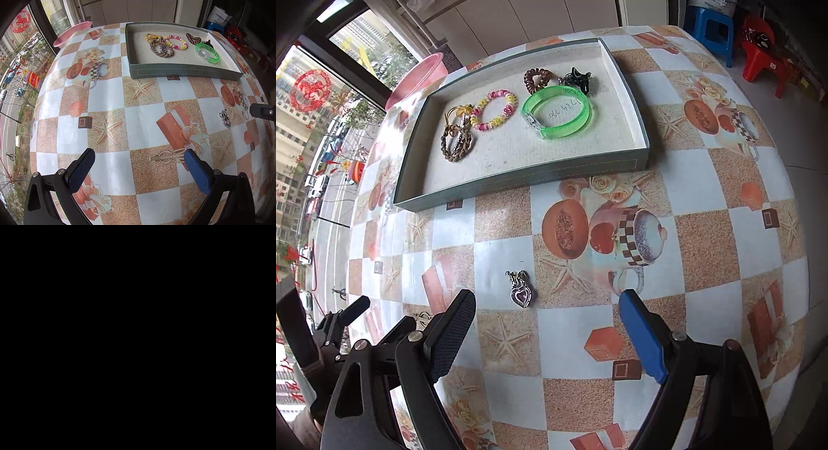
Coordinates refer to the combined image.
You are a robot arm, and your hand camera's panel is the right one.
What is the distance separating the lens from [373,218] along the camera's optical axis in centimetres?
27.7

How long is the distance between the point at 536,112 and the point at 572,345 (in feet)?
0.803

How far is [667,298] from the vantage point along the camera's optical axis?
0.485 feet

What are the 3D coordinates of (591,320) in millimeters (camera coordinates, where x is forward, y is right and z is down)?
(163, 37, 69)

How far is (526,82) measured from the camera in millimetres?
221

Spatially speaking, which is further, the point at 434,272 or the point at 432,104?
the point at 432,104

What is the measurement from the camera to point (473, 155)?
23.1 cm

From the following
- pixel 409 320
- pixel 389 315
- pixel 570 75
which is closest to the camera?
pixel 409 320

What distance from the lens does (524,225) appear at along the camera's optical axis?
7.75 inches

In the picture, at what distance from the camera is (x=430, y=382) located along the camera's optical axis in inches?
2.07

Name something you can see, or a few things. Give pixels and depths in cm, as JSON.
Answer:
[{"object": "silver pendant", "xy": [521, 290], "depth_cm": 18.0}]

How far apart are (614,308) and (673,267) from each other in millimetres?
60

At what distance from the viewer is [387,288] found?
0.785ft

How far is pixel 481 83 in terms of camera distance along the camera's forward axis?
0.265m

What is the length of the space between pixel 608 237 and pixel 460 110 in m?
0.274

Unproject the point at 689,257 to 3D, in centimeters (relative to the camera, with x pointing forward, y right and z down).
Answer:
(14.9, 12.0, 1.7)

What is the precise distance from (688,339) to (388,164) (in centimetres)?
45.6

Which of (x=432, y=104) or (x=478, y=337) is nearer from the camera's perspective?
(x=478, y=337)
